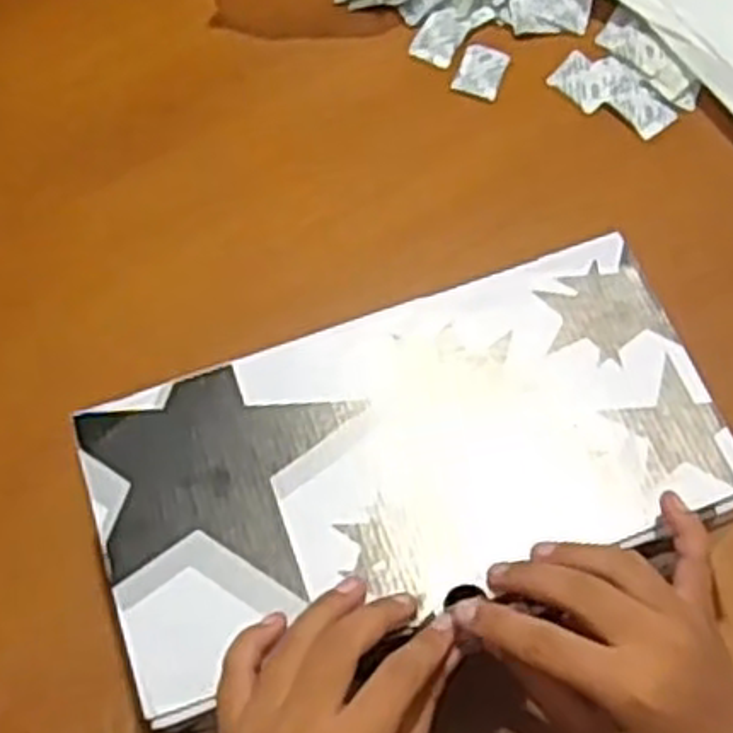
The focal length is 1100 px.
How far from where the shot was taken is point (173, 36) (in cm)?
73.2

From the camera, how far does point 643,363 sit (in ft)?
1.653

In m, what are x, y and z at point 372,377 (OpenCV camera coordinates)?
(0.003, 0.005, 0.519)

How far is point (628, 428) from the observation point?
0.493 m

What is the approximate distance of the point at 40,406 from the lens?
0.629m

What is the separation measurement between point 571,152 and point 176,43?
269 millimetres

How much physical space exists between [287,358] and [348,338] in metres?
0.031

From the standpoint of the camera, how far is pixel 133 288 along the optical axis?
2.161 ft

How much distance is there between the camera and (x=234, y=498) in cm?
49.6

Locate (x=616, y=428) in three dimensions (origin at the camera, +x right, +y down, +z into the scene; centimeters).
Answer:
(11.3, 2.8, 49.3)

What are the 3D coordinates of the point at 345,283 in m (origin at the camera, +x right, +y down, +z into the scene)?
(-0.012, -0.051, 0.672)

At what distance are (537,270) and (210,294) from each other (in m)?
0.218

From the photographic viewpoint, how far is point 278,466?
50.1cm

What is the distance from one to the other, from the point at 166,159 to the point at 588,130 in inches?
10.47

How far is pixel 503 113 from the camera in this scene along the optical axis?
0.700 meters

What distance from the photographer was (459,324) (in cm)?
52.7
